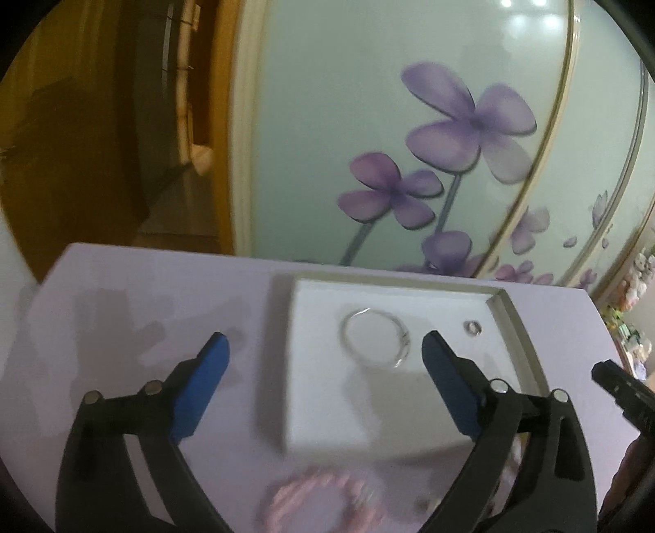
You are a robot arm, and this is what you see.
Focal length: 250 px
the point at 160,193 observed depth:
1720mm.
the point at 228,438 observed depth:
153mm.
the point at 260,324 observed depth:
237mm.
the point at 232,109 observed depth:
421mm.
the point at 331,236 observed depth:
691mm.
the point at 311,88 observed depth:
418mm.
